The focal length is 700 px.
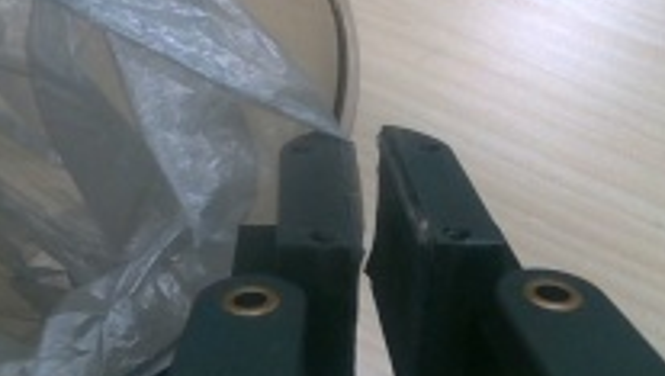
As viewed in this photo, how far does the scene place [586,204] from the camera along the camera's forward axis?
0.308m

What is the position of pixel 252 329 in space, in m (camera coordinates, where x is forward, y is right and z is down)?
(0.069, -0.008, 0.014)

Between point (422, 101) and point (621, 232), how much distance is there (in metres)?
0.105

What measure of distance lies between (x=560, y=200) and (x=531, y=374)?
0.843 ft

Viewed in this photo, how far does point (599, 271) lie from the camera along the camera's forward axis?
0.953ft

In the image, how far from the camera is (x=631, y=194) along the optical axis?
1.025 ft

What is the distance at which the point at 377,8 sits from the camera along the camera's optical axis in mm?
375

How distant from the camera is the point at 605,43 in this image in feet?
1.202

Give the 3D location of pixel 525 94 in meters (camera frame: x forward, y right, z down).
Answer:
(0.344, 0.093, -0.046)

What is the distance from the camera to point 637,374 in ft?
0.208

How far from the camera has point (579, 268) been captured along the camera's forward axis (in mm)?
291

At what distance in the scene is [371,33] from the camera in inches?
14.37

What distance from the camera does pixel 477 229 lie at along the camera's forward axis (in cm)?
8.6

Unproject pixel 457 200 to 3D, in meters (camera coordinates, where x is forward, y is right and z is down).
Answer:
(0.092, 0.016, 0.002)
